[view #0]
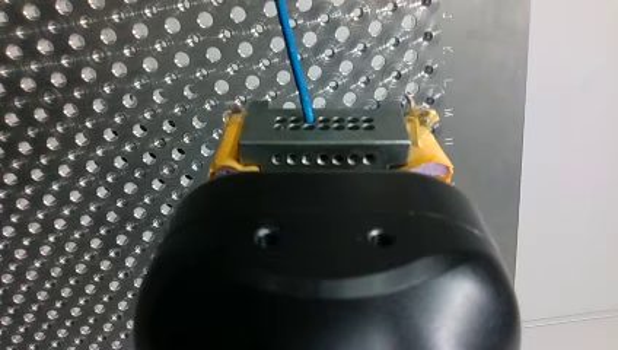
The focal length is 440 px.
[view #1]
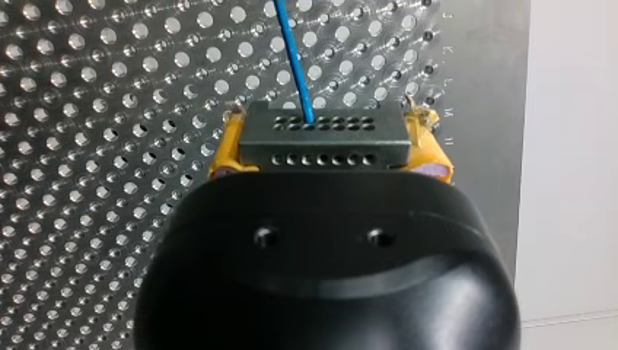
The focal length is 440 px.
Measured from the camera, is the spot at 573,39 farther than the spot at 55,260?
Yes.

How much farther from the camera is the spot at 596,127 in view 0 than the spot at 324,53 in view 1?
573 millimetres.

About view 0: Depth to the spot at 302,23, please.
265 millimetres.

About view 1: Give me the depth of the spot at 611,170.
824 millimetres.

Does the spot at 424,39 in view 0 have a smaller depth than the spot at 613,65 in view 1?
Yes.

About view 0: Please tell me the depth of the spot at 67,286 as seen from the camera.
348 millimetres.

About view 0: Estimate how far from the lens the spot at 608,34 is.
764 millimetres.

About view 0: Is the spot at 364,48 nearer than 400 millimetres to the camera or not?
Yes.

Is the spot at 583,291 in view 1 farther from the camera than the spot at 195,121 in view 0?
Yes.

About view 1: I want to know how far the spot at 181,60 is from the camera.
274 millimetres.

